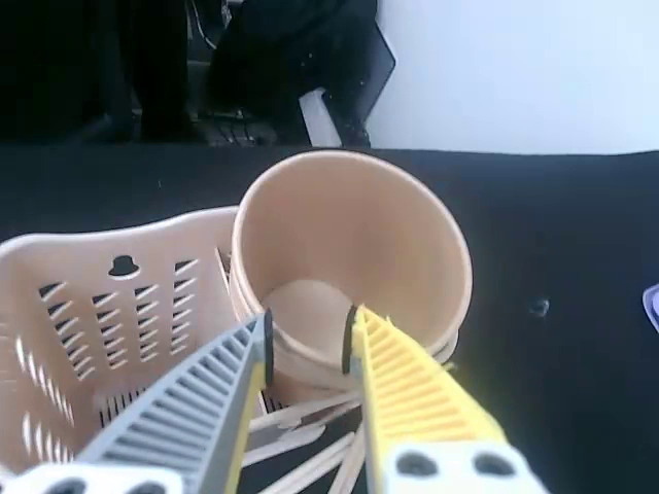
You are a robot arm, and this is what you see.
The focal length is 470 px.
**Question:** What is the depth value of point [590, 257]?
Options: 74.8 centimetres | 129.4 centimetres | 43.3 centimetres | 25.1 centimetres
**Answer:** 43.3 centimetres

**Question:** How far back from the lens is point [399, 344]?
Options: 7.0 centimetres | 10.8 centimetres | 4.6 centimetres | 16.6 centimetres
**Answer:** 10.8 centimetres

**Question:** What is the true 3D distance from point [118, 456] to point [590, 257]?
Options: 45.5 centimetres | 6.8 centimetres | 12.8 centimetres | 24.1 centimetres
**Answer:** 45.5 centimetres

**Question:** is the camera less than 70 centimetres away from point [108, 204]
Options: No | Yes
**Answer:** Yes

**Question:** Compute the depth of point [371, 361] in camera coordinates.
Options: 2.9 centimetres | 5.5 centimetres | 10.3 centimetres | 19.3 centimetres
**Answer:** 10.3 centimetres

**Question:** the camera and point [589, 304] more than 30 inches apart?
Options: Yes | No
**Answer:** No

